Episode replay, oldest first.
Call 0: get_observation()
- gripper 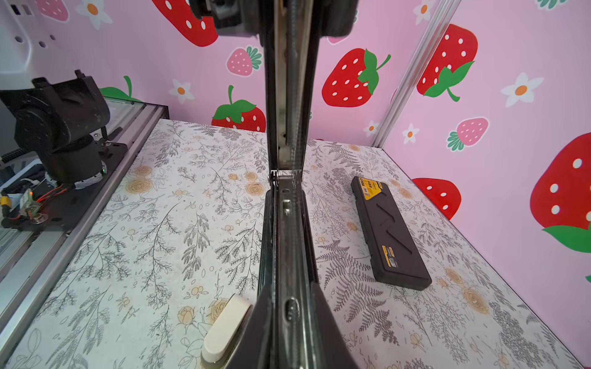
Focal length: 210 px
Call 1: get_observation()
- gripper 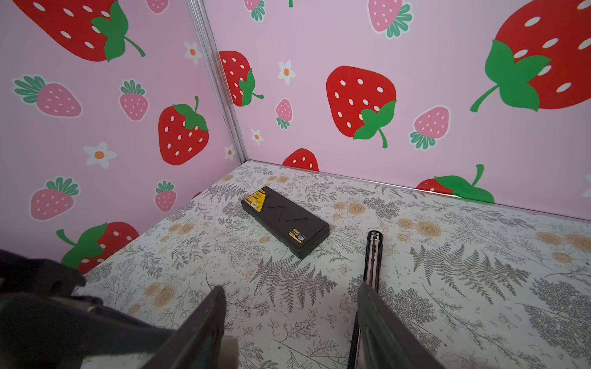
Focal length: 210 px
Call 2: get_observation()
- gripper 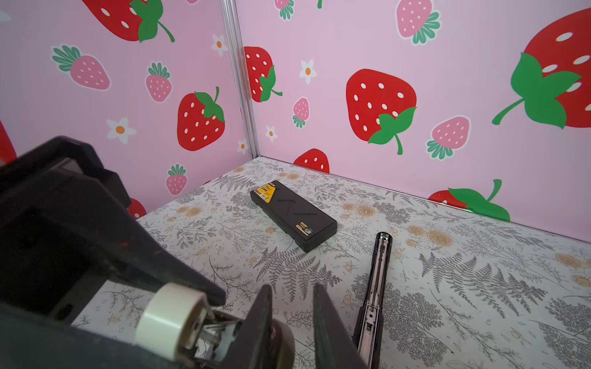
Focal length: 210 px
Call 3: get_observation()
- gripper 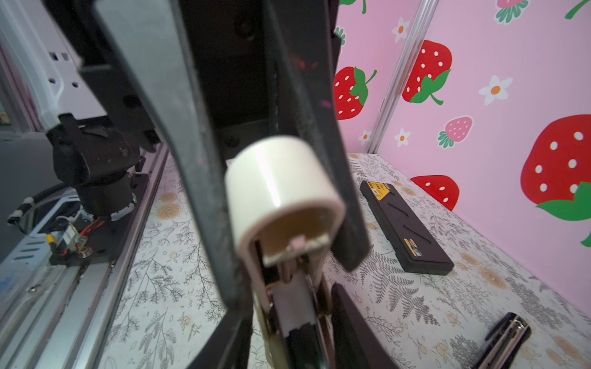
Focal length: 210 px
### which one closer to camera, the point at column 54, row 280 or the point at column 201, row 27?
The point at column 201, row 27.

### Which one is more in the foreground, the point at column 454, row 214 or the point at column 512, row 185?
The point at column 512, row 185.

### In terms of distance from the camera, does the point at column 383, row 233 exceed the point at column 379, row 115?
No.

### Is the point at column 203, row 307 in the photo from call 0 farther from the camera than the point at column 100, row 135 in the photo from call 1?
No.

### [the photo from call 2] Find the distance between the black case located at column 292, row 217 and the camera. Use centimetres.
45.5cm.

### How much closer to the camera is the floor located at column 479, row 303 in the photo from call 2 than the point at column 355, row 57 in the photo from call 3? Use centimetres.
36.9cm.

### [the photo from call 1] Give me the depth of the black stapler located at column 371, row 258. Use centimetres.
34.7cm.

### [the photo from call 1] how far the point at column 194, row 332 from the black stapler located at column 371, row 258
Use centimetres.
33.5cm.

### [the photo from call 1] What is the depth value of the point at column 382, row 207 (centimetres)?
48.3cm.

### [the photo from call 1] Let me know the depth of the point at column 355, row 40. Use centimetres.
46.8cm.

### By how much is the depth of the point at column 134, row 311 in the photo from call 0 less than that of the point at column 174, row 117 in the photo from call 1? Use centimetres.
42.2cm.

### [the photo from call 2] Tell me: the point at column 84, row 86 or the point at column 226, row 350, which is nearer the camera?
The point at column 226, row 350.

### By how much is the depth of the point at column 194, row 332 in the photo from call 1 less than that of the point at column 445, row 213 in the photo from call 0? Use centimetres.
49.0cm.

